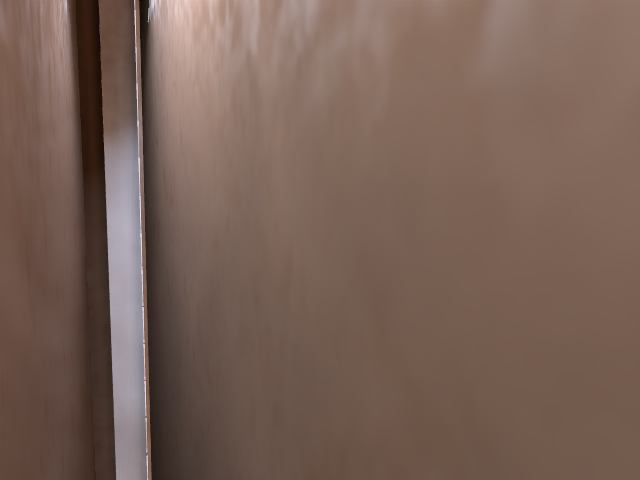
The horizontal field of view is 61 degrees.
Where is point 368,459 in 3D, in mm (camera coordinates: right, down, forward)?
(24, 108, 267)

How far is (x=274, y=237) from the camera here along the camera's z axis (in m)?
0.40

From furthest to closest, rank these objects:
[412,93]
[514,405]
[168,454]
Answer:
[168,454]
[412,93]
[514,405]

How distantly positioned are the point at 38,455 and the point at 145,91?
1.18m

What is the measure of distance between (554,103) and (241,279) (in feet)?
1.25

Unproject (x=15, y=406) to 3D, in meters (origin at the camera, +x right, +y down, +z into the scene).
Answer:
(-0.151, 0.083, 0.271)

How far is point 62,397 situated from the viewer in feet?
1.83

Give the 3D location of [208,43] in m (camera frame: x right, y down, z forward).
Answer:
(-0.123, -0.217, 0.602)

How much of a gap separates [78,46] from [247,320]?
4.494 feet

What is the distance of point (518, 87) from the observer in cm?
16.3

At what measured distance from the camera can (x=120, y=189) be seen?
156.0 centimetres

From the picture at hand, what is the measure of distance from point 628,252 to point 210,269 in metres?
0.55

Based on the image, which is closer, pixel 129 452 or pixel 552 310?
pixel 552 310

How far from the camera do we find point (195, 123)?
70.0 centimetres

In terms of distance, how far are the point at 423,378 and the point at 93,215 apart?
5.170 ft

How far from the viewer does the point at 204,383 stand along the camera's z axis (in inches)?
27.81

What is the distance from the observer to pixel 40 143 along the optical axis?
0.44 meters

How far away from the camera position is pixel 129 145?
155.2cm

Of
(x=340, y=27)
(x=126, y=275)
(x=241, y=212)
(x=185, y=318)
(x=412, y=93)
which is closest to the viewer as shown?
(x=412, y=93)

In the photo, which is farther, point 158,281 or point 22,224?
point 158,281

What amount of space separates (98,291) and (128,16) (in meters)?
0.80

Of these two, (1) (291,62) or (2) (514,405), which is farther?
(1) (291,62)

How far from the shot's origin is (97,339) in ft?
5.49
